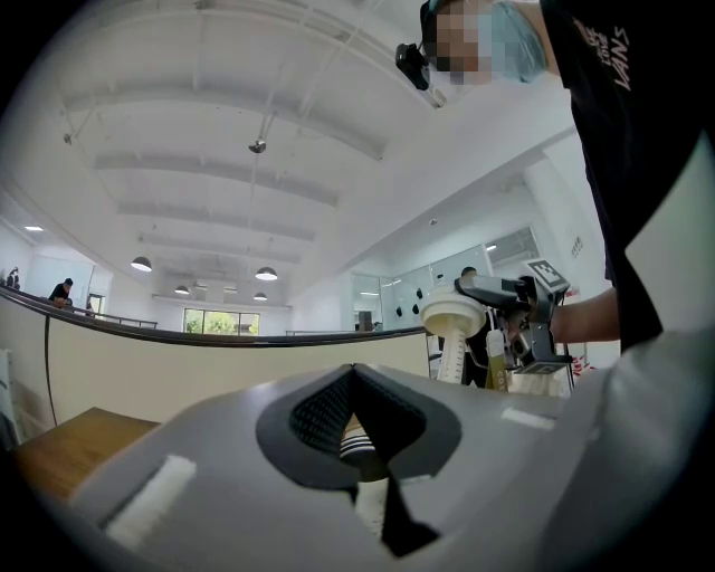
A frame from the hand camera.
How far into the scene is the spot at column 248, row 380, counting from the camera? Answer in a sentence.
From the lens, the spot at column 248, row 380 is about 0.44 meters away.
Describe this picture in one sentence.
A fisheye view past dark gripper fingers shows a person in a black shirt using a hand-held gripper device near some bottle-like containers, in a white hall with a high ceiling and hanging lamps.
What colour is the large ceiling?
White
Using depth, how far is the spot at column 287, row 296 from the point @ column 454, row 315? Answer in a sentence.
The distance of the spot at column 287, row 296 from the point @ column 454, row 315 is about 6.03 meters.
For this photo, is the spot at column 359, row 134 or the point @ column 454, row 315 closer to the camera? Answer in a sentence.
Measured from the camera, the closer of the spot at column 359, row 134 and the point @ column 454, row 315 is the point @ column 454, row 315.
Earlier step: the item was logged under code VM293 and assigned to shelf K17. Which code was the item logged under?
VM293
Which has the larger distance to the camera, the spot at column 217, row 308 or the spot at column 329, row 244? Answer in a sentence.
In this photo, of the spot at column 217, row 308 and the spot at column 329, row 244, the more distant one is the spot at column 217, row 308.
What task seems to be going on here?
Handling bottle-like containers with hand-held grippers
